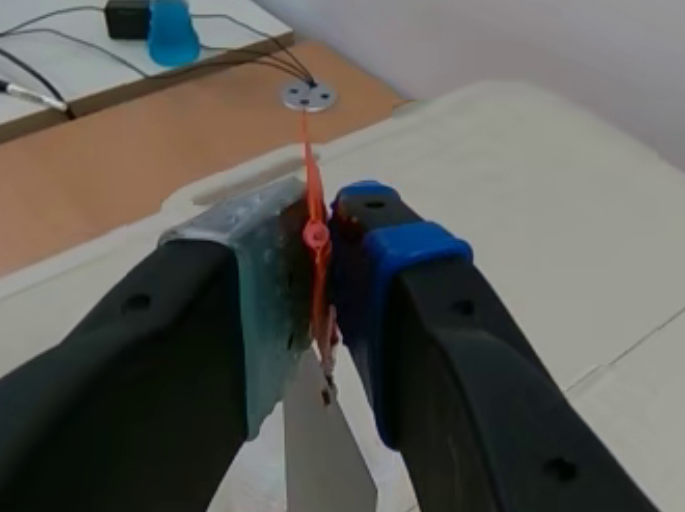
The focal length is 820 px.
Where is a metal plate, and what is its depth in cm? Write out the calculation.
Position in the image: (297, 96)
Endpoints: (283, 93), (336, 100)
Size in pixels = √((336 - 283)² + (100 - 93)²) = 53 px
True size ≈ 7.2 cm
Depth = focal length × true size / size in pixels = 820 × 7.2 / 53 = 111.4 cm
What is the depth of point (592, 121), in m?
0.678
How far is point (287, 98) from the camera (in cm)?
108.0
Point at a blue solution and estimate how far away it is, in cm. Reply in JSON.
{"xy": [173, 42], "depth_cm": 110.8}
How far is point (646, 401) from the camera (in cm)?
45.7
